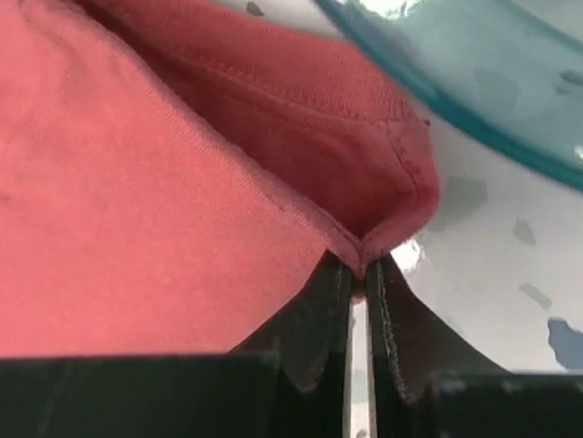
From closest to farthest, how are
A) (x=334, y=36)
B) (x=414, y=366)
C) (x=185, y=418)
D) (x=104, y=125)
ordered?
(x=185, y=418), (x=414, y=366), (x=334, y=36), (x=104, y=125)

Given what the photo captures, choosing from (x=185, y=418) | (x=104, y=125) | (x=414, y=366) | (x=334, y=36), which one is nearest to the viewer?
(x=185, y=418)

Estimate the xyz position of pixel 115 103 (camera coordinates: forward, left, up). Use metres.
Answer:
(0.169, 0.049, 0.033)

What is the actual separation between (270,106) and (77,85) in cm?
5.7

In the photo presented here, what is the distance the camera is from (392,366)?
75 mm

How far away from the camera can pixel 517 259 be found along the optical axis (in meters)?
0.16

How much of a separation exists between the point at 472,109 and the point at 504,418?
0.04 meters

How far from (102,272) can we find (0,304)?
0.05 m

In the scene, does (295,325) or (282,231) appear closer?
(295,325)

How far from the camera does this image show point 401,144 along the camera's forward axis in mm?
149

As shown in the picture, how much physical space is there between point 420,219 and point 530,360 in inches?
2.28

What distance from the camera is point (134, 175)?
17.8 centimetres

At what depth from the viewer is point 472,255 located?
6.30 inches

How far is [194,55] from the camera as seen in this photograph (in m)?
0.16

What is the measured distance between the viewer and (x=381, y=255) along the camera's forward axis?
0.14 metres

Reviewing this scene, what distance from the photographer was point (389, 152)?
0.492 ft

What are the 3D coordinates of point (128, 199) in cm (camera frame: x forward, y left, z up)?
(18.2, 4.9, 0.6)

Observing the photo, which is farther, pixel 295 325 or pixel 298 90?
pixel 298 90

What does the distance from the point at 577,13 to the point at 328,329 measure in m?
0.10

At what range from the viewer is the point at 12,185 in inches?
7.74

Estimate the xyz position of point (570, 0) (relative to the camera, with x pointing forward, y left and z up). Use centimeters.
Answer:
(12.6, -6.6, 5.1)

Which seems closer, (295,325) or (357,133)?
(295,325)

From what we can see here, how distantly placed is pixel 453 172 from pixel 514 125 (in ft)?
0.30
